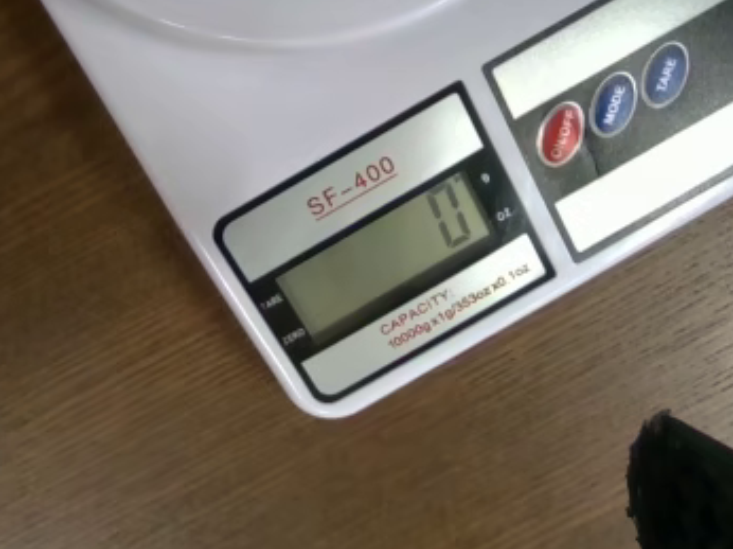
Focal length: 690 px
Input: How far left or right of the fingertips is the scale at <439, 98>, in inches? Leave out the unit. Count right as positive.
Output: 1.1
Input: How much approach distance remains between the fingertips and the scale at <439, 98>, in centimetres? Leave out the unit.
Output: 8.5
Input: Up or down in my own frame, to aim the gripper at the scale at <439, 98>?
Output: up
